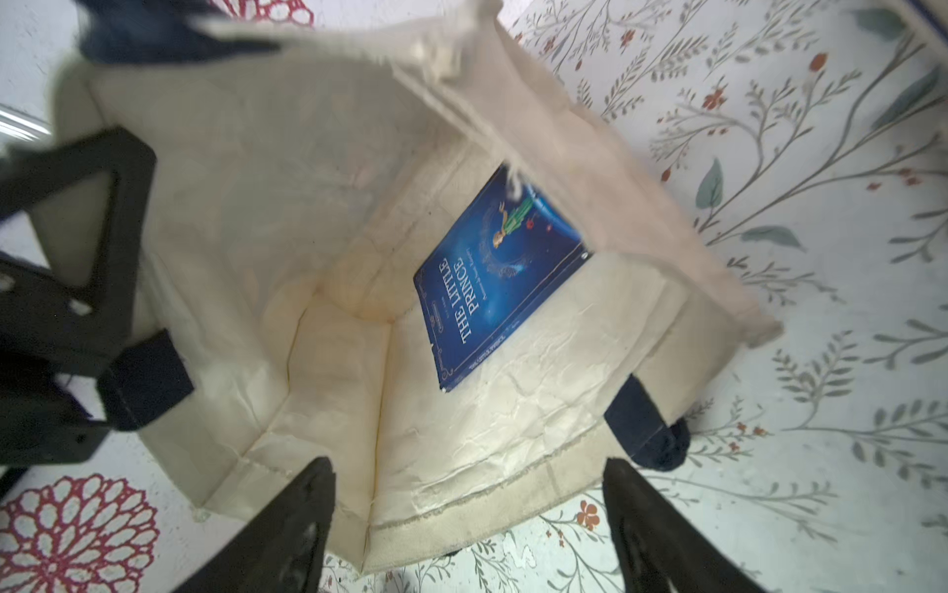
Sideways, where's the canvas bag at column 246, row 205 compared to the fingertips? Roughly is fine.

Close to 14 centimetres to the left.

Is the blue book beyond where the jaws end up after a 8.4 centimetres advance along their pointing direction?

Yep

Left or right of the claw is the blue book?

Pretty sure it's right.

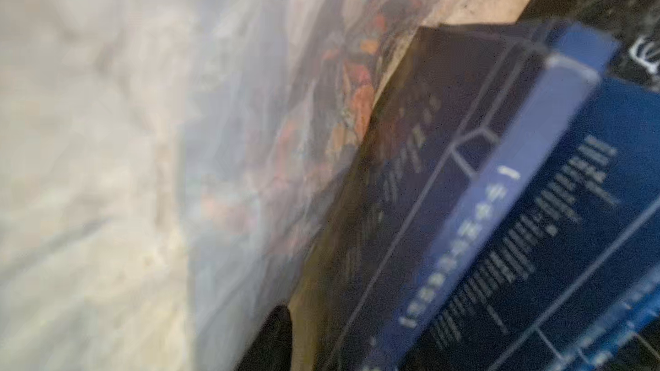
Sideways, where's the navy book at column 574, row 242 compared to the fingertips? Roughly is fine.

Close to 7 centimetres to the right.

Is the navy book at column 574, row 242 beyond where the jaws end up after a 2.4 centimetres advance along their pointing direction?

Nope

